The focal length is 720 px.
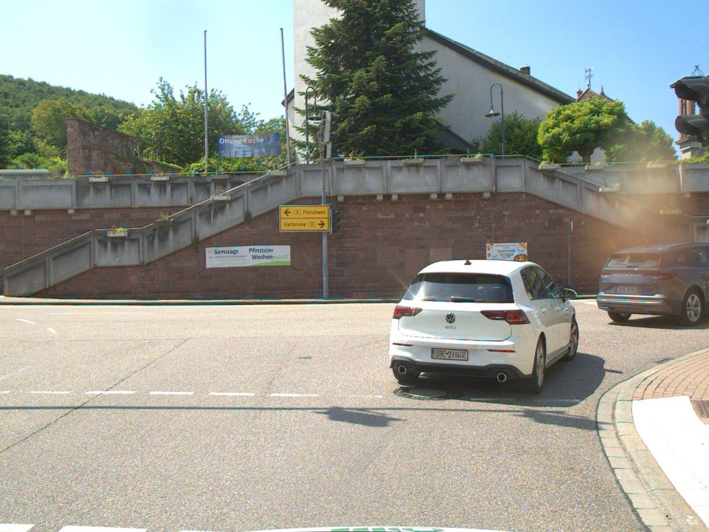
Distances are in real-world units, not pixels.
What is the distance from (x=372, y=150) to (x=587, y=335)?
23.4 metres

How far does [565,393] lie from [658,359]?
10.0 feet

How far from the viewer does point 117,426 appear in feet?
21.2

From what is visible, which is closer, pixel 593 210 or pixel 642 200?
pixel 593 210

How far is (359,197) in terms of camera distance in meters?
29.6

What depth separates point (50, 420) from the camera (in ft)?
21.9

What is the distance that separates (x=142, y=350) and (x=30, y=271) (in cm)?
2011

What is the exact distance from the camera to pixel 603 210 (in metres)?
29.6

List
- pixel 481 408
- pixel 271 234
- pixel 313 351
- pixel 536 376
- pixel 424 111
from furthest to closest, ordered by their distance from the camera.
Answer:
pixel 424 111 > pixel 271 234 > pixel 313 351 > pixel 536 376 > pixel 481 408

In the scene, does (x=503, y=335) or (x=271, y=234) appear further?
(x=271, y=234)

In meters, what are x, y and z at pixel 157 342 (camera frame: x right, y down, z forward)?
(-3.54, 1.30, 12.82)

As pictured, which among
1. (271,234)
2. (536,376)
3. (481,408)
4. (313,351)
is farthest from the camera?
(271,234)

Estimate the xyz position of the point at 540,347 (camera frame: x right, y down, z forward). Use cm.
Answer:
(209, 88, 807)

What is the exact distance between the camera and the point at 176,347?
12095 mm

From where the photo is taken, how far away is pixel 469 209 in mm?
29678

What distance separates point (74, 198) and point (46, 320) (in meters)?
15.4

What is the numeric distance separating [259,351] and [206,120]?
4069 centimetres

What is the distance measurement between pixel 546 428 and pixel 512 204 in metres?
24.0

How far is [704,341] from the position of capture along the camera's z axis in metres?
12.0

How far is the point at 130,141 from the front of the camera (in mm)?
42116

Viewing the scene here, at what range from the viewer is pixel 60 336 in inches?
551

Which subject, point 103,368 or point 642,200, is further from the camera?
point 642,200

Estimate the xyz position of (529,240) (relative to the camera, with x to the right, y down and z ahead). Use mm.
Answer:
(7266, -1011, 29697)
